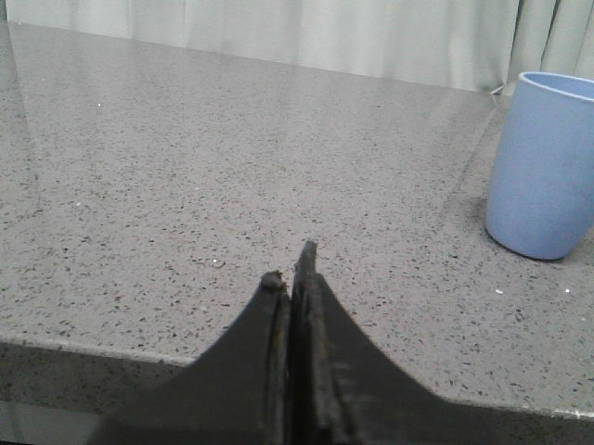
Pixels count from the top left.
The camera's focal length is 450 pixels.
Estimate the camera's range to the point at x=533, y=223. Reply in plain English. The camera is separated from the point at x=533, y=223 by 28.4 cm.
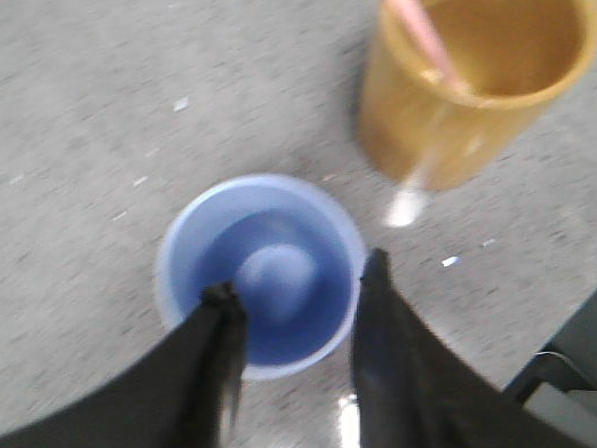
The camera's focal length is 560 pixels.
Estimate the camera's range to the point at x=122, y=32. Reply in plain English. The camera is separated from the point at x=122, y=32 by 34.8 cm.
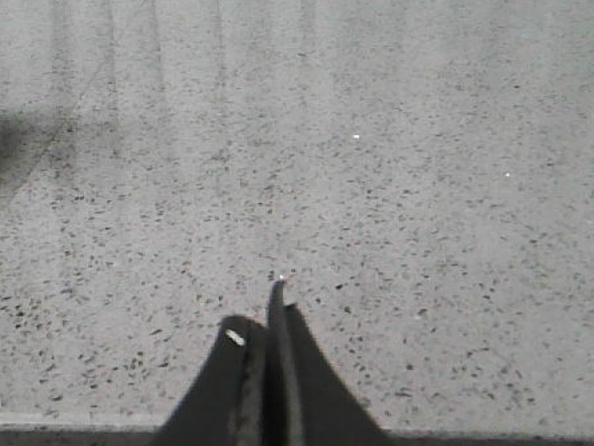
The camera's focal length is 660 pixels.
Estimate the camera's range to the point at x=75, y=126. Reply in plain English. The camera is separated from the point at x=75, y=126 by 32.6 cm.
